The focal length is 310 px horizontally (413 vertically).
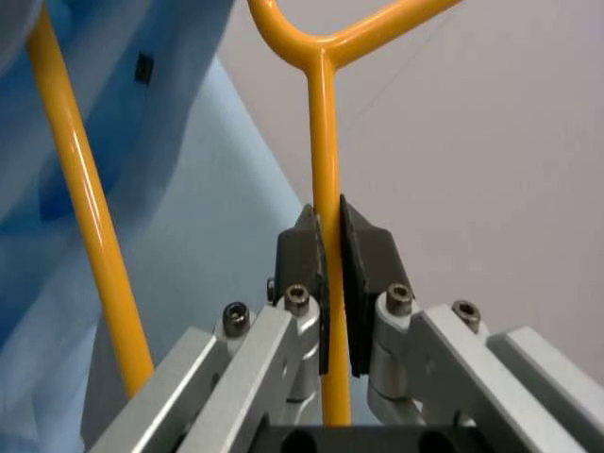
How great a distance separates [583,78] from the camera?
0.518 meters

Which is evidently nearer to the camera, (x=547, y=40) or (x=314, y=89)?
(x=314, y=89)

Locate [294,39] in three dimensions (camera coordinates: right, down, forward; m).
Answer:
(-0.002, -0.059, 0.127)

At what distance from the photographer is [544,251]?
536 millimetres

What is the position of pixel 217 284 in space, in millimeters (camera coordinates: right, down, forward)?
(-156, 80, 581)

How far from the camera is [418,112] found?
590 mm

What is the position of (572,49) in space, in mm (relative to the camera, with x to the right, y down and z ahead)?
(469, -230, 521)

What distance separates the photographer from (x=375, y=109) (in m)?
0.616

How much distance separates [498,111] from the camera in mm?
551

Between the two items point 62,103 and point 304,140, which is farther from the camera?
point 304,140

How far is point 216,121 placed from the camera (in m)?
0.603

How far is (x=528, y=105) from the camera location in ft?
1.766

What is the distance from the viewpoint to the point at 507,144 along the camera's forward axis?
0.549 meters

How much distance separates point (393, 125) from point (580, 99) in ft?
1.015

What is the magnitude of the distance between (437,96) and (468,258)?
236 mm

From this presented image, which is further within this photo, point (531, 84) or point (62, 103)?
point (531, 84)

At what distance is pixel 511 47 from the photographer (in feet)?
1.776

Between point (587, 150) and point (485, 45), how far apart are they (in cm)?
21.7

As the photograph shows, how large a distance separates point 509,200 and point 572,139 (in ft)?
0.402

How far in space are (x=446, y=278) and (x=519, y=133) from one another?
0.765 feet

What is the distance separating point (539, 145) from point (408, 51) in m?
0.265
